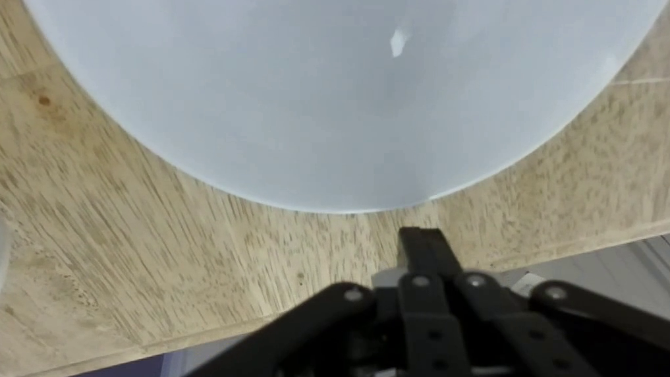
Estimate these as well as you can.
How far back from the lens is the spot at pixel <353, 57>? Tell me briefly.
15.0 cm, roughly.

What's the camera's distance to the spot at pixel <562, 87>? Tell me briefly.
Roughly 14.9 cm from the viewpoint.

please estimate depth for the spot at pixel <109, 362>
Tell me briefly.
Maybe 24.3 cm.

